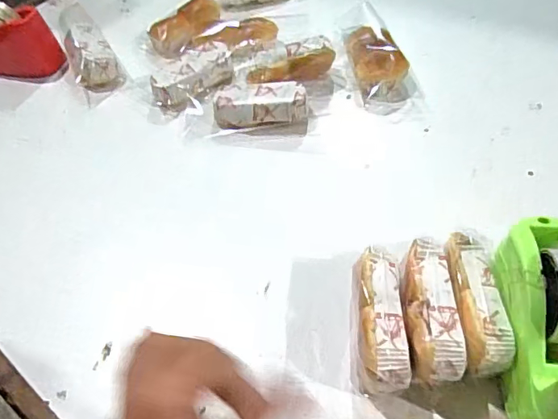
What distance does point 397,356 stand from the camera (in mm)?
417

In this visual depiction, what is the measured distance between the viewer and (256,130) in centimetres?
70.7

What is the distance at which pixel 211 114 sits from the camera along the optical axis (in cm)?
72.6

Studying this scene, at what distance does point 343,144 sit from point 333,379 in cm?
33.2

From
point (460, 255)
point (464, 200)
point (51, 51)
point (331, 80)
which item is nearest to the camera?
point (460, 255)

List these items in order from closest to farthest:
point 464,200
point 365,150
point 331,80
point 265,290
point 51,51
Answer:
1. point 265,290
2. point 464,200
3. point 365,150
4. point 331,80
5. point 51,51

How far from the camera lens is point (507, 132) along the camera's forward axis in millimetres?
658

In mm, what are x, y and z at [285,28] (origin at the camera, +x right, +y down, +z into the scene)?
(12, -318, 834)

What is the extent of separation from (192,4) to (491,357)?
2.499 feet

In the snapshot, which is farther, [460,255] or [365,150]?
[365,150]

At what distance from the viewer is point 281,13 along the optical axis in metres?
0.873

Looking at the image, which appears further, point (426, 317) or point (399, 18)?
point (399, 18)

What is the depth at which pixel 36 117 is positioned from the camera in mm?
769

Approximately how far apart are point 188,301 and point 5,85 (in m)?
0.576

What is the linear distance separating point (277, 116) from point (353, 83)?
0.139 m

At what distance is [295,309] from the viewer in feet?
1.713

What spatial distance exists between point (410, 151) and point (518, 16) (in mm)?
415

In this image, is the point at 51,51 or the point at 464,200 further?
the point at 51,51

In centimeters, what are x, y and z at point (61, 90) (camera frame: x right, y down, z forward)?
(-37.0, -20.2, 80.7)

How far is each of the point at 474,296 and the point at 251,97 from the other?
1.331ft

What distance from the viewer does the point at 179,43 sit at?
83.1 cm

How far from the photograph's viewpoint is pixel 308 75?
0.722 m

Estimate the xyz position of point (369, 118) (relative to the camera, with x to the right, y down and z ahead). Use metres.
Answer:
(0.134, -0.134, 0.702)
